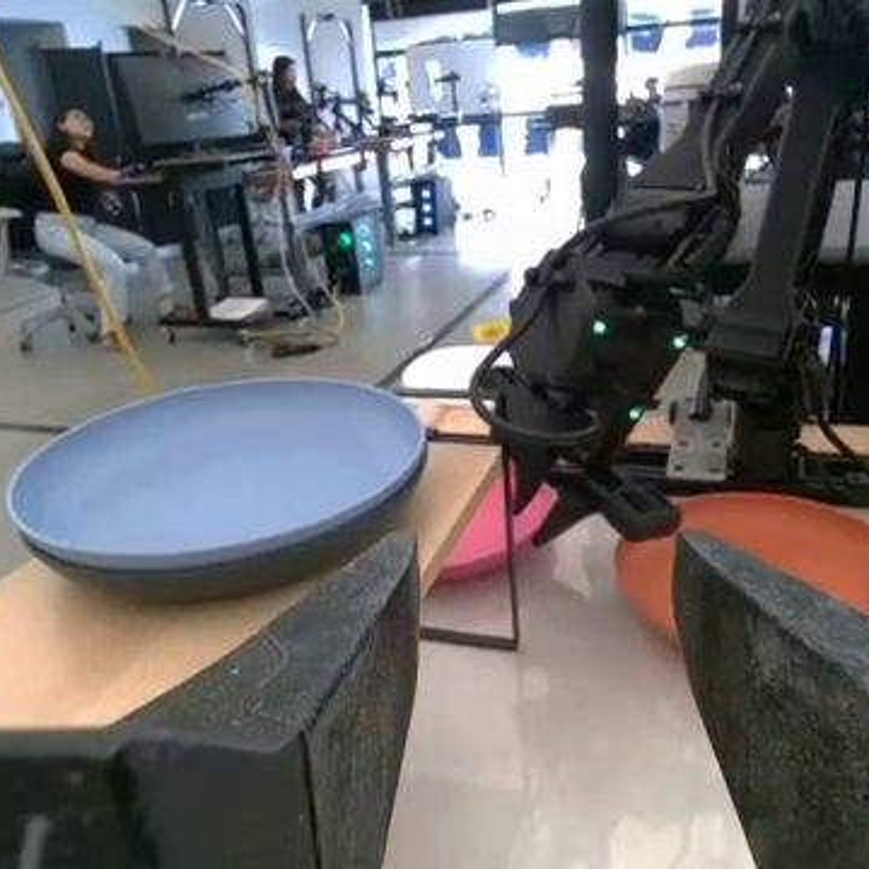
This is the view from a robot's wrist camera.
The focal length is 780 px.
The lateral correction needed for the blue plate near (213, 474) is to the left.
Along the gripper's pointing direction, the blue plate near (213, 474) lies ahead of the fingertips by 11.9 in.
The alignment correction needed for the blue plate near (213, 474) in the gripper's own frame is 6.2 in left and 4.3 in down.
